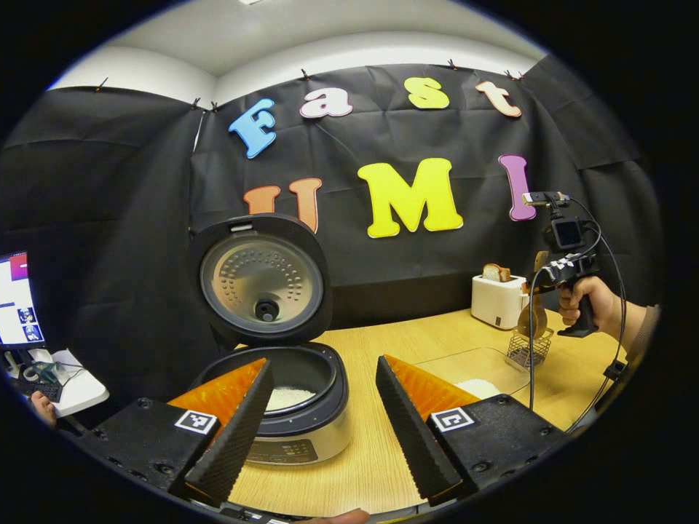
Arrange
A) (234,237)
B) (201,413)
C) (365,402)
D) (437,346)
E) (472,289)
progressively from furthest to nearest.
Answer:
(472,289), (437,346), (365,402), (234,237), (201,413)

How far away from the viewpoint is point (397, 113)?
0.702 meters

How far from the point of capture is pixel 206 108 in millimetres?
813

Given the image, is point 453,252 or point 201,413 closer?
point 201,413

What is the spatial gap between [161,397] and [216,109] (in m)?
1.577

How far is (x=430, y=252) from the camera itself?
29.47 inches

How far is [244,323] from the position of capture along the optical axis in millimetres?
334

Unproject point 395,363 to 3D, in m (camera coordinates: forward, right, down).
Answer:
(0.128, 0.030, 0.071)

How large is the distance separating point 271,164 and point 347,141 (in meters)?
0.320

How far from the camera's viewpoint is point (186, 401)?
6.9cm

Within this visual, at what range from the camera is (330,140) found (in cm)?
76.9

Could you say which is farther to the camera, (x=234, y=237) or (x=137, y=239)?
(x=137, y=239)

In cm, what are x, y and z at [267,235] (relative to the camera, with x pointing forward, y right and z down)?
(27.8, -10.3, -3.9)

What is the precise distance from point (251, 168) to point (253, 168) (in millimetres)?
11

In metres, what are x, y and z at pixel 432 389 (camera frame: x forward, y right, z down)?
(0.094, 0.043, 0.072)

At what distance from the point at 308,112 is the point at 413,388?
1051 millimetres

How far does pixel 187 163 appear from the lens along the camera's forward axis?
783 mm

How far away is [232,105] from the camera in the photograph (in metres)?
0.815

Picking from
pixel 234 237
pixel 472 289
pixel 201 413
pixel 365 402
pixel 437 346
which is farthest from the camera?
pixel 472 289

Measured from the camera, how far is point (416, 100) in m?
0.674

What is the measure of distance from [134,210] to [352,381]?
965 millimetres

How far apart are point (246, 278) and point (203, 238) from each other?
0.094 metres

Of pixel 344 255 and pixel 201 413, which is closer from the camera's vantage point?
pixel 201 413
